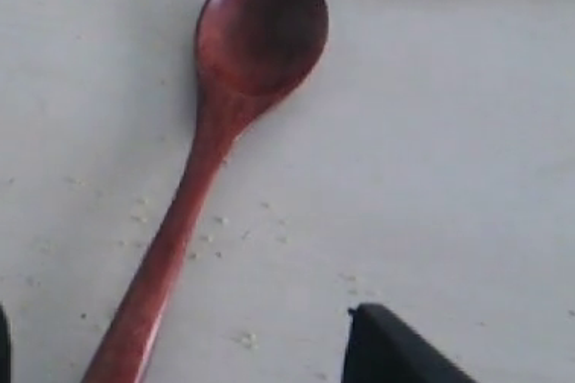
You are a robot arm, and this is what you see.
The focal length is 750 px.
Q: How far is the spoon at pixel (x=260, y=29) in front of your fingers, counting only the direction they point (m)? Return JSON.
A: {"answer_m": 0.149}
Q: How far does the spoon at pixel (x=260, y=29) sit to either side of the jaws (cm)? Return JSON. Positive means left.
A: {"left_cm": -2.8}
